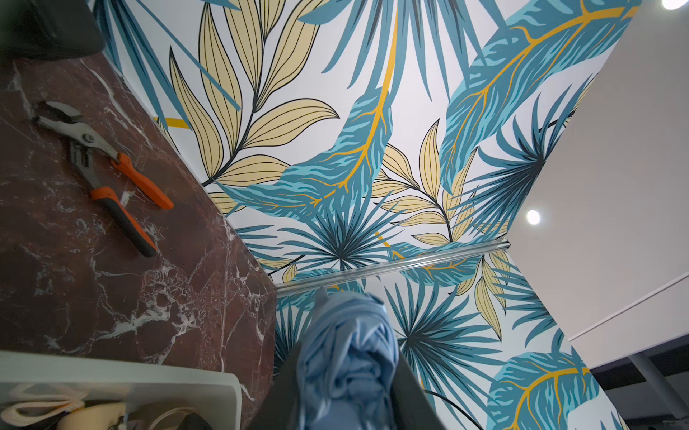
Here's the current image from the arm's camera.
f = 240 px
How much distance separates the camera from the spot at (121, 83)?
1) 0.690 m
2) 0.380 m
2) 0.380 m
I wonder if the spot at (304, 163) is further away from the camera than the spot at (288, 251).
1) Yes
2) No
2) No
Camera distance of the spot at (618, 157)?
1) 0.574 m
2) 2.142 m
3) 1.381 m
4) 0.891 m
1) 0.574 m
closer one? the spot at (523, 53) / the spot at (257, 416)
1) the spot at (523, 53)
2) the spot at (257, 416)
2) the spot at (257, 416)
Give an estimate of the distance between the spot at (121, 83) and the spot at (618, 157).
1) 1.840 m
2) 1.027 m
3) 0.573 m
2) 1.027 m
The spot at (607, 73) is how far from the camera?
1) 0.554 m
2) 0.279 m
1) 0.554 m
